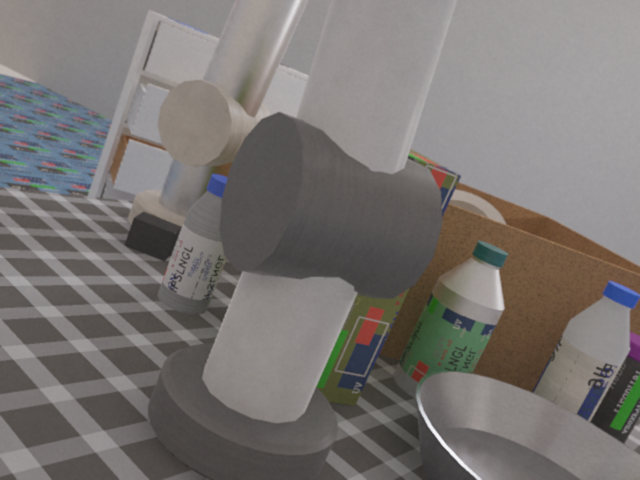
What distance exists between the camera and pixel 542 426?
611 mm

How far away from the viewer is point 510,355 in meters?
0.731

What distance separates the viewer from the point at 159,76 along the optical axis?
6.612ft

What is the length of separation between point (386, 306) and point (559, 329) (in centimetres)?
30.0

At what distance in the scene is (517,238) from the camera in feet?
2.240

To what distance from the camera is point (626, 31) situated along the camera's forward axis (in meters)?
3.522

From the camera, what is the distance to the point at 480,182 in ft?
12.680

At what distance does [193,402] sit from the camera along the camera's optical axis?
0.395m

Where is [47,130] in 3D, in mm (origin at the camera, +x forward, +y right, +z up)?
(3789, -1544, 620)

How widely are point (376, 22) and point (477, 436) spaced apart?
379 mm

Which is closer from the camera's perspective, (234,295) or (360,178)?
(360,178)

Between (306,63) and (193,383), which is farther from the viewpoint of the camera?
(306,63)

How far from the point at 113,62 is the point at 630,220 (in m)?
3.554

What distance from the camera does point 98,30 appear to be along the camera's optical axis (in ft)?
15.771

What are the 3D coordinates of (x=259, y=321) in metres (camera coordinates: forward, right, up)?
(0.393, -0.036, -0.048)

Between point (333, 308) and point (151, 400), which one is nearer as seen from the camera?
point (333, 308)

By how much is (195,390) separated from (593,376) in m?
0.390
